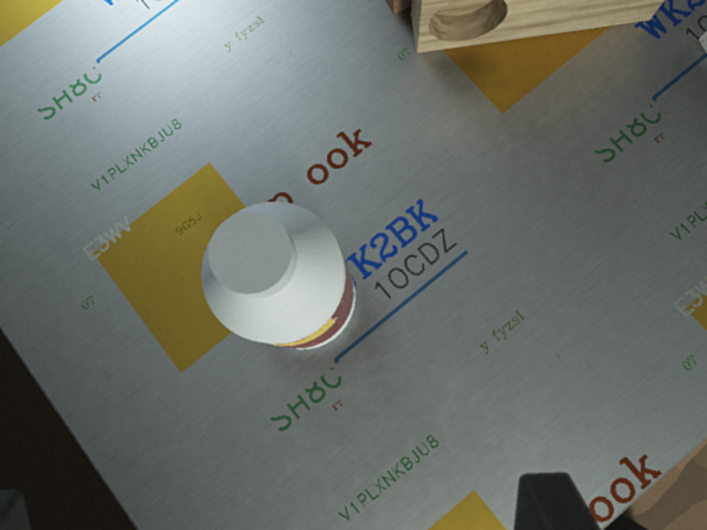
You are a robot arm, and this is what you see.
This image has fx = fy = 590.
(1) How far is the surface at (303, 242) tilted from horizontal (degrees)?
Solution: roughly 57 degrees
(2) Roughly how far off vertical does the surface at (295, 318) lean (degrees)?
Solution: roughly 33 degrees
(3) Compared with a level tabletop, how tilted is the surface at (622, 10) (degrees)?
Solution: roughly 90 degrees
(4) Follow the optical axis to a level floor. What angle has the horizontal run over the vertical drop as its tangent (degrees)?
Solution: roughly 10 degrees
